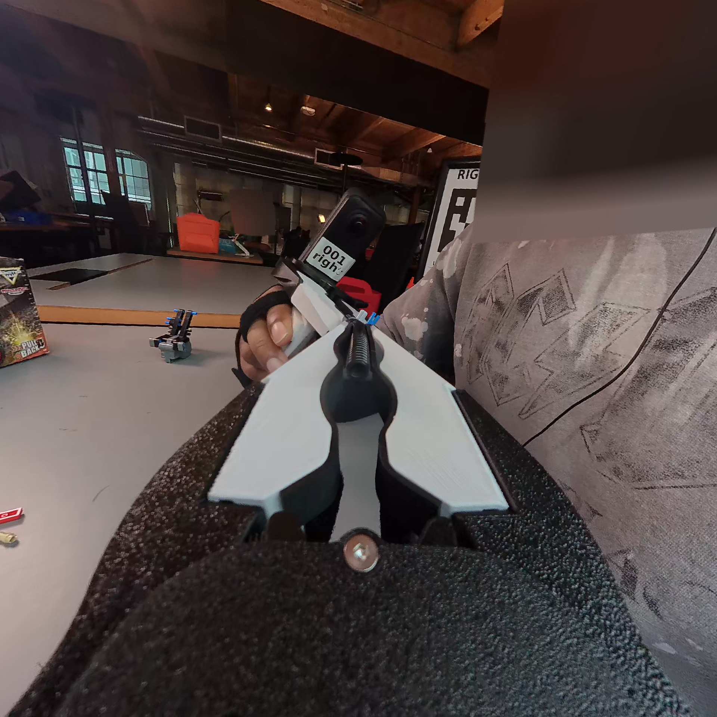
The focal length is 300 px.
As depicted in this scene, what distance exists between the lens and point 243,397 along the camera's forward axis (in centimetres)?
9.1

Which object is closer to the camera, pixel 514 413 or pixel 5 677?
pixel 5 677

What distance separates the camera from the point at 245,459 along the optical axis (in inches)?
2.84

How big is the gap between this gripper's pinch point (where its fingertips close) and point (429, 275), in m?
0.307

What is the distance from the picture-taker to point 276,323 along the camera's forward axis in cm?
20.1

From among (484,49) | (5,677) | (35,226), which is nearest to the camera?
(5,677)

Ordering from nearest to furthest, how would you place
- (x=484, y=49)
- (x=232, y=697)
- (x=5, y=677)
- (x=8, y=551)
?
(x=232, y=697), (x=5, y=677), (x=8, y=551), (x=484, y=49)

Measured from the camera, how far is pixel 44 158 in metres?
3.428

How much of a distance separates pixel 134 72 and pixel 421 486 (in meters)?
5.727

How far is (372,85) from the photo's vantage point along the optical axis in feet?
11.077

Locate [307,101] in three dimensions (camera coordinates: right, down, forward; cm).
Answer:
(-77.1, -391.9, 458.5)

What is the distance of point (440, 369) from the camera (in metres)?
0.442

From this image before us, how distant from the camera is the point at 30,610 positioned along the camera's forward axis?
0.175 meters

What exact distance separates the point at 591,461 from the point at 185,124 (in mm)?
6226

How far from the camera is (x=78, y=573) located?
19.6 centimetres

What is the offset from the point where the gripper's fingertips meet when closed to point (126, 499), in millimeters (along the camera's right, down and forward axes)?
(-194, 132, 98)

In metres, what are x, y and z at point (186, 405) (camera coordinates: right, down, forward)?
(-0.224, 0.061, 0.390)

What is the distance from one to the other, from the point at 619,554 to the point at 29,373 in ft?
2.146

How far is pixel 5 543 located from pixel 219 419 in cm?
26.2

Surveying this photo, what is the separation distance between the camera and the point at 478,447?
0.076 metres

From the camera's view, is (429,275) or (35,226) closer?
(429,275)

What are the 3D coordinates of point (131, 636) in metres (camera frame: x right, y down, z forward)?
(-0.032, 0.039, 0.042)

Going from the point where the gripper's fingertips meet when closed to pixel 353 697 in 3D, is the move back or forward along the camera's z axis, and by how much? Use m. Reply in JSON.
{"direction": "back", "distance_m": 0.115}

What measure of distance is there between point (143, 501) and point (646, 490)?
239 mm

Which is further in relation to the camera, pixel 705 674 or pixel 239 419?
pixel 705 674

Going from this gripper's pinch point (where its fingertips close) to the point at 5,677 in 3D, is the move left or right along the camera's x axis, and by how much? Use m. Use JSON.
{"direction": "left", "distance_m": 0.175}

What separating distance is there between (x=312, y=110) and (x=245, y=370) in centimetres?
594.6
